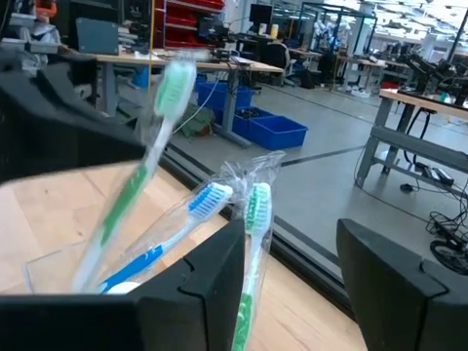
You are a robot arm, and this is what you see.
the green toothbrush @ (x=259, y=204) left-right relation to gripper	left
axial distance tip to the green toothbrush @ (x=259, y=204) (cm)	7.0
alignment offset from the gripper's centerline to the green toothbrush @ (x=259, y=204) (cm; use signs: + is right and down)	-1.1, 2.3
